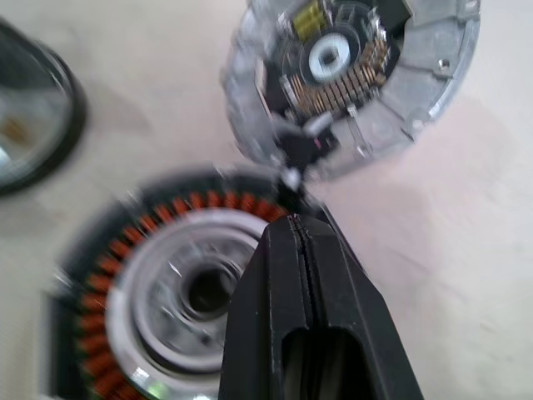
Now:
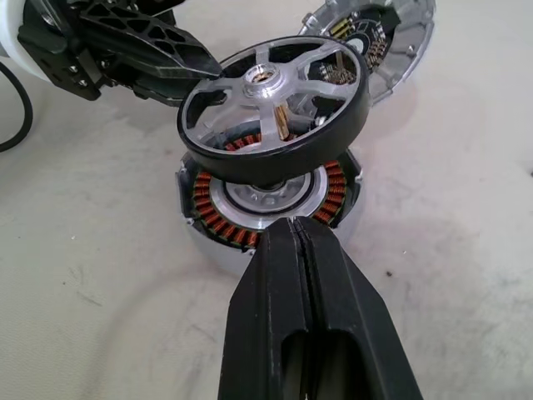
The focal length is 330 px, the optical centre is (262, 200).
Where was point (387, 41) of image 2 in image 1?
[391, 44]
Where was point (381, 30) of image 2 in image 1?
[377, 23]
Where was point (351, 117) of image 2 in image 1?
moved
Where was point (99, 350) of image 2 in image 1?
out of view
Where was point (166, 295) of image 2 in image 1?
out of view
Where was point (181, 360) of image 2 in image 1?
out of view
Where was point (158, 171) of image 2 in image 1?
[43, 239]
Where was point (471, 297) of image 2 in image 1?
out of view
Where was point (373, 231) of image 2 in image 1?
hidden
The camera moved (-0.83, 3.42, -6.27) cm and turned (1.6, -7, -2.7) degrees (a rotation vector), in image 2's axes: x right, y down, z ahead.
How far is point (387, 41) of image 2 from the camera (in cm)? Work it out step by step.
Match in image 1: (391, 44)
Lens distortion: small
With the camera's turn undone = (391, 44) rotated by (-1.6, 7, 2.7) degrees = (446, 54)
Parallax in x = 446 − 387 = 59 px
Pixels from centre = 446 − 262 = 184 px
Depth = (focal length × move right − pixels from centre × move ahead) ÷ parallax = (330 × (-0.83) − 184 × (-6.27)) ÷ 59 = (-273.9 − (-1153.68)) ÷ 59 = 879.78 ÷ 59 = 14.9 cm
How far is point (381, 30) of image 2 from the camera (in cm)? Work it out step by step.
Match in image 1: (377, 23)
Lens distortion: small
With the camera's turn undone = (377, 23) rotated by (-1.6, 7, 2.7) degrees = (431, 32)
Parallax in x = 431 − 381 = 50 px
Pixels from centre = 431 − 262 = 169 px
Depth = (focal length × move right − pixels from centre × move ahead) ÷ parallax = (330 × (-0.83) − 169 × (-6.27)) ÷ 50 = (-273.9 − (-1059.63)) ÷ 50 = 785.73 ÷ 50 = 15.7 cm
